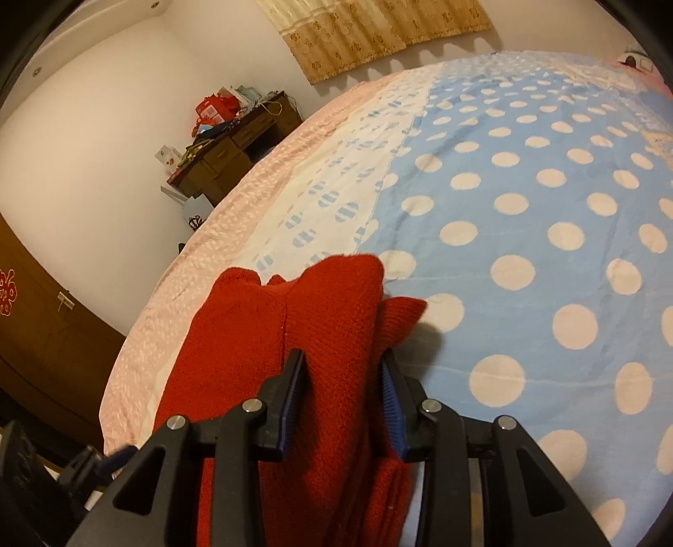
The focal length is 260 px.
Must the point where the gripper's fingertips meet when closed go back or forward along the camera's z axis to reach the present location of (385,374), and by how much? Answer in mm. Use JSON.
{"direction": "back", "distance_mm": 34}

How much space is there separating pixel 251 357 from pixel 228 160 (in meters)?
1.800

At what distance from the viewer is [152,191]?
1.538 meters

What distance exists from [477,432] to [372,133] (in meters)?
0.452

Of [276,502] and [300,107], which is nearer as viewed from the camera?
[276,502]

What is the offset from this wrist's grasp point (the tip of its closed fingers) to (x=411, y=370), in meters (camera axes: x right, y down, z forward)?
(0.039, 0.008, 0.007)

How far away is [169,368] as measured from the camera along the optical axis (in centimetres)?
27.2

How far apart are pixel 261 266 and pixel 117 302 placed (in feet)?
6.284

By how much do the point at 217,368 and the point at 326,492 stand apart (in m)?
0.114

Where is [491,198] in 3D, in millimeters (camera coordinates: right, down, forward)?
(126, -76, 177)

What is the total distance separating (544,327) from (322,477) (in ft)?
0.430

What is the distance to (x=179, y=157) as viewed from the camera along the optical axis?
1511 mm

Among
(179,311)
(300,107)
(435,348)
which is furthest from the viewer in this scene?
(300,107)

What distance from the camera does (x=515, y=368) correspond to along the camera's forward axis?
0.105 meters

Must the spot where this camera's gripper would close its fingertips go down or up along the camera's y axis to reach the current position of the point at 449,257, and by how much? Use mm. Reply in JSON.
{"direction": "up", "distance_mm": 59}

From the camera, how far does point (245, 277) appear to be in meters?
0.233

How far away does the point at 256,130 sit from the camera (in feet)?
5.431

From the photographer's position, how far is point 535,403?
0.089 m

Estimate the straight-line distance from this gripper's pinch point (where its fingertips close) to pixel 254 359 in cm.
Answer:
5.1

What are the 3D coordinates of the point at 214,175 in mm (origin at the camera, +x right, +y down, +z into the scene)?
(-827, -758, 1452)

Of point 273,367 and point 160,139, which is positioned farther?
point 160,139

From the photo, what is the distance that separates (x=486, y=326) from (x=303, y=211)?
269mm

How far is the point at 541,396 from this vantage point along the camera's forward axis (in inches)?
3.50

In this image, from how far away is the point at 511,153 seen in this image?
19.1 centimetres

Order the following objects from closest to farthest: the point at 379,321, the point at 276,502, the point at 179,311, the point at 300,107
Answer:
the point at 276,502 < the point at 379,321 < the point at 179,311 < the point at 300,107

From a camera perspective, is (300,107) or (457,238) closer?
(457,238)

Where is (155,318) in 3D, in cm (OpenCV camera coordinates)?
(-33.8, 5.3, 38.9)
